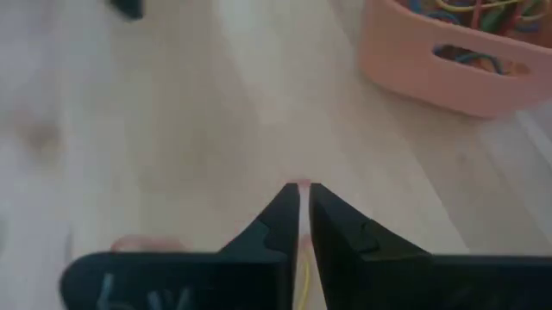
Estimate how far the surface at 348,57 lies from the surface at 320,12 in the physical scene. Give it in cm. 5.1 centimeters
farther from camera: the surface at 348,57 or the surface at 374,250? The surface at 348,57
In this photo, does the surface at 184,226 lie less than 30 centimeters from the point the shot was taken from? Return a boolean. True
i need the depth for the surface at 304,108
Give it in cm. 20.8 centimeters
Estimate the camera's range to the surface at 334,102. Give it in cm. 20.9 centimeters
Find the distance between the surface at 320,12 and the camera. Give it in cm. 23.9 centimeters
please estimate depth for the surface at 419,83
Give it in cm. 19.0 centimeters
